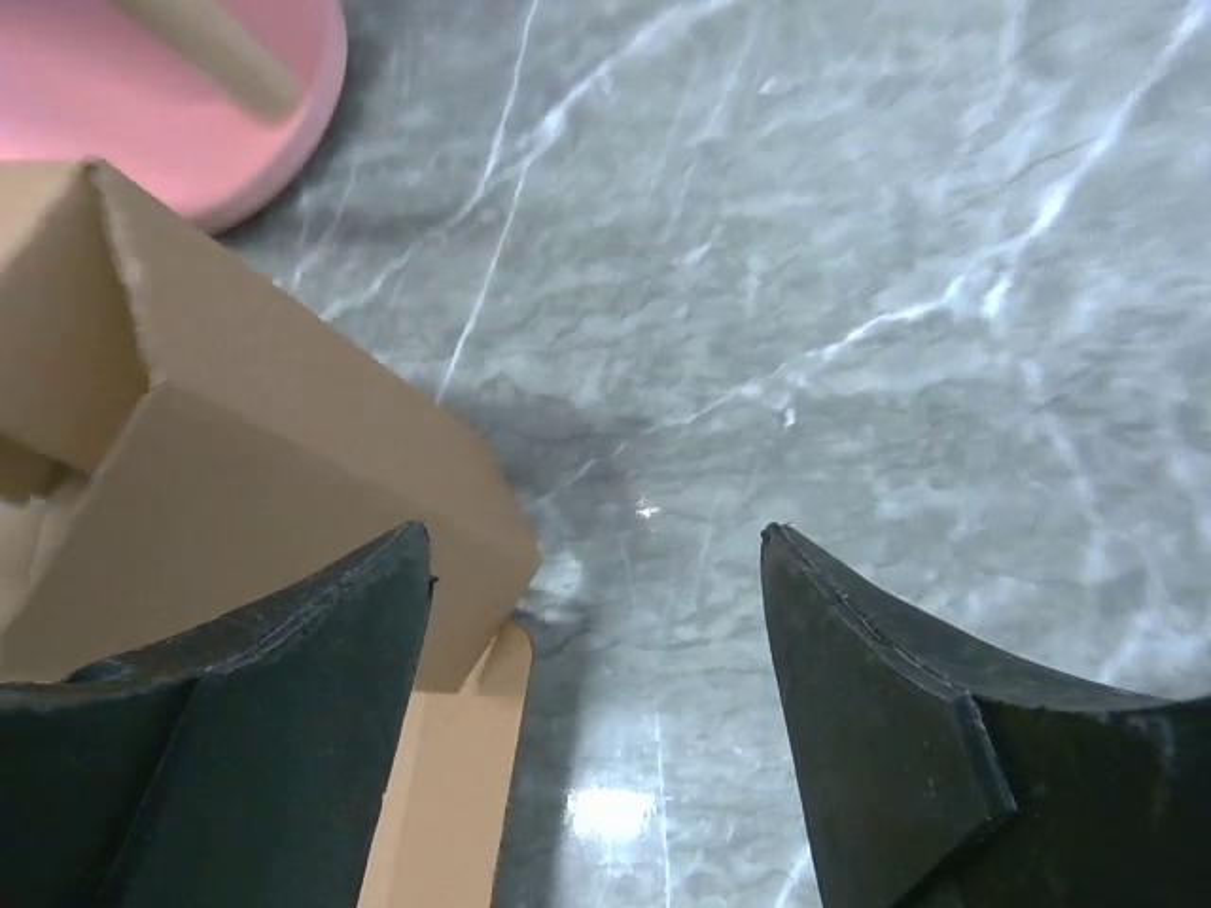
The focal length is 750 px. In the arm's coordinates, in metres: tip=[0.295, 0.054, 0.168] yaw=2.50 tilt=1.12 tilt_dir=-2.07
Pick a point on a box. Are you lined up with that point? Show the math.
Box: pixel (203, 445)
Where the gripper would land if lowered straight down: (725, 579)
Error right in the picture ≈ -0.076 m
Error up in the picture ≈ 0.020 m
Picture right, in the arm's axes = (cos(yaw), sin(yaw)) = (cos(2.50), sin(2.50)) = (-0.801, 0.598)
Picture up, in the arm's axes = (-sin(yaw), cos(yaw)) = (-0.598, -0.801)
Move = error right × picture right + error up × picture up = -0.076 × (-0.801, 0.598) + 0.020 × (-0.598, -0.801) = (0.049, -0.061) m
Goal = tip + move = (0.295, 0.054) + (0.049, -0.061) = (0.344, -0.007) m
Length of the move = √(0.049² + (-0.061)²) = 0.078 m
Lined up (within 0.02 m)? 0.078 ≥ 0.02, so no
